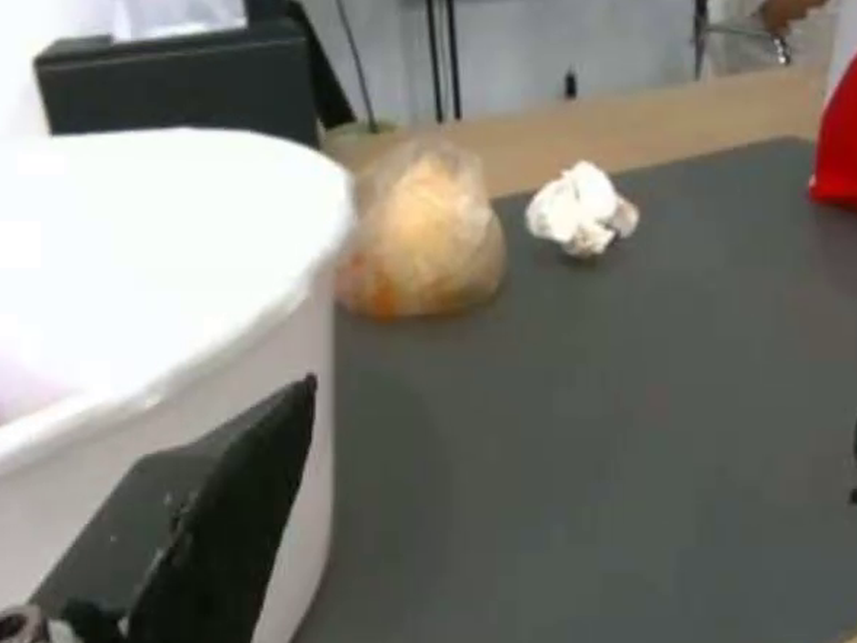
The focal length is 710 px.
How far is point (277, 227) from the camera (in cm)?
25.7
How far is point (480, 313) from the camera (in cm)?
38.5
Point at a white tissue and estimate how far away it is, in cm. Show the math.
Pixel: (581, 213)
Endpoints: (550, 184), (607, 246)
Size in the image = sqrt((607 - 550)^2 + (246 - 184)^2) = 84 px
Real size ≈ 4.8 cm
Distance from the camera = focal length * real size / size in the image = 710 * 4.8 / 84 = 40.6 cm
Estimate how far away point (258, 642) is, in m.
0.193
